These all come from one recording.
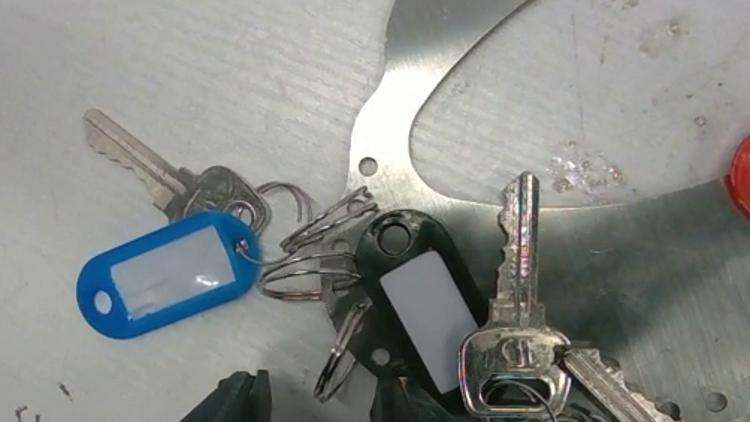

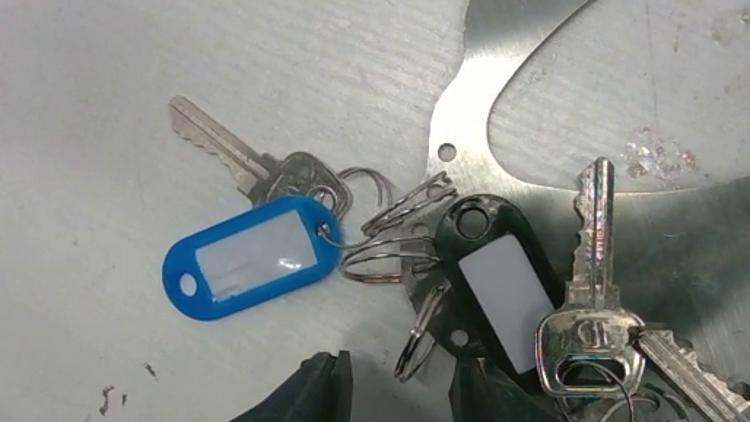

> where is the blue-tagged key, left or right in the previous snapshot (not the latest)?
Left
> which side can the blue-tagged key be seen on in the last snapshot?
Left
